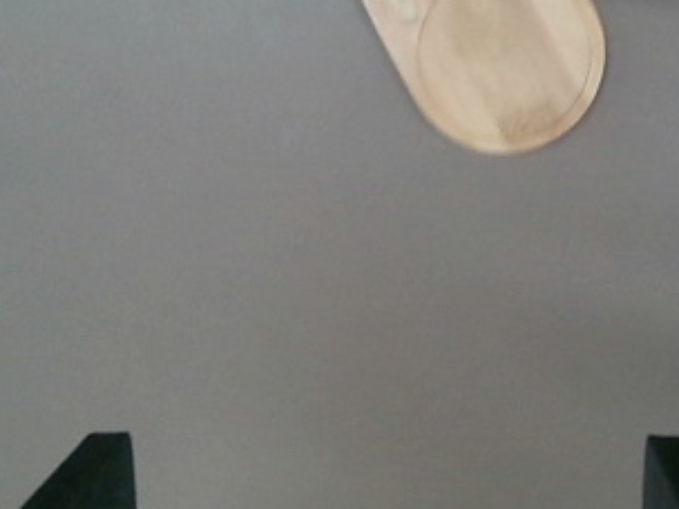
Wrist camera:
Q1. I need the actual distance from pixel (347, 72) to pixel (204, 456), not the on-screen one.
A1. Measured point to point, pixel (347, 72) and pixel (204, 456) are 30.6 cm apart.

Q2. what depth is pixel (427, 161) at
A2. Pixel (427, 161) is at a depth of 61.1 cm.

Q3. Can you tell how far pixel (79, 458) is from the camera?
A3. From where the picture was taken, pixel (79, 458) is about 14.6 cm away.

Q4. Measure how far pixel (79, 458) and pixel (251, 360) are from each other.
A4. From pixel (79, 458) to pixel (251, 360) it is 51.7 cm.

